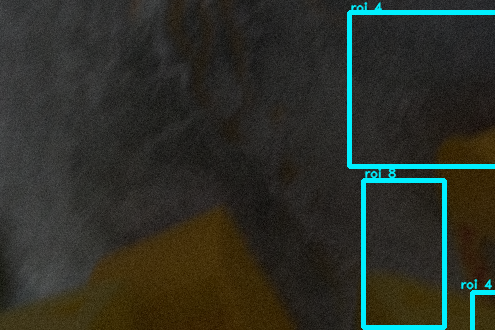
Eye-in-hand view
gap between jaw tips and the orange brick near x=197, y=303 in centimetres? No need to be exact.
1 centimetre

